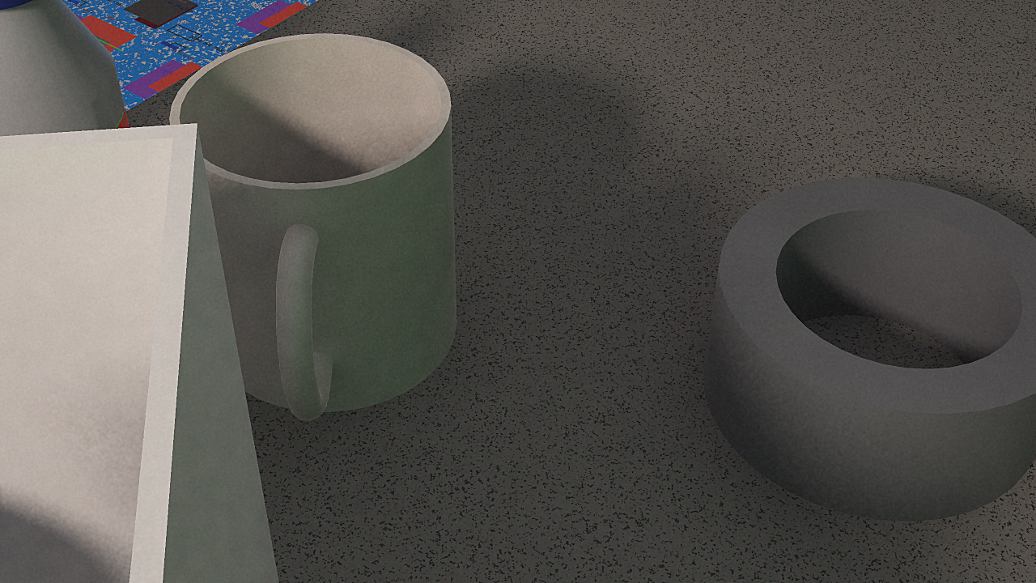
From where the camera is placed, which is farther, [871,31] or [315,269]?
[871,31]

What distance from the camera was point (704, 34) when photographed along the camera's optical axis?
0.625 metres

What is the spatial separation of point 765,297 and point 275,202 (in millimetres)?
152

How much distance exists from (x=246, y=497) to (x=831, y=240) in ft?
0.782

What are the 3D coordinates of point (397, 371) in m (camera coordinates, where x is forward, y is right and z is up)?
(0.439, -0.040, -0.026)

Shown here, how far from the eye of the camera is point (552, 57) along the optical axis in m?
0.608

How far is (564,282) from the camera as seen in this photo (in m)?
0.490

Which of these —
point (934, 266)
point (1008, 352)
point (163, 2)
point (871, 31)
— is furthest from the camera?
point (163, 2)

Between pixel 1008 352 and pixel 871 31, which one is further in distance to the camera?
pixel 871 31

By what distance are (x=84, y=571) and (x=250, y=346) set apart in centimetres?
10.6

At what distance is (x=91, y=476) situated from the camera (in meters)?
0.317

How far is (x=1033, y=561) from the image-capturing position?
397mm

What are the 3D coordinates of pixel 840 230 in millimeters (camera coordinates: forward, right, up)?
(451, 110, 21)

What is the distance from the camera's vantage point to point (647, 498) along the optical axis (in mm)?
414

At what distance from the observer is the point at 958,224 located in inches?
17.37

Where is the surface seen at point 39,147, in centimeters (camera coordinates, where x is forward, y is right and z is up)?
(25.5, -9.2, 2.8)

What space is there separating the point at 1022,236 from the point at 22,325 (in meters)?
0.313

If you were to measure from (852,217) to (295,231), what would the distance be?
18.9 cm

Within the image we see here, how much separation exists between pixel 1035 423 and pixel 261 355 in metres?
0.241

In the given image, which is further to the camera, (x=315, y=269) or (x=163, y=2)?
(x=163, y=2)

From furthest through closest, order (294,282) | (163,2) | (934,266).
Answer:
1. (163,2)
2. (934,266)
3. (294,282)

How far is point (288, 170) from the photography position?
1.549 feet

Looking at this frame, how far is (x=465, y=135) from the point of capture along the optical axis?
560mm
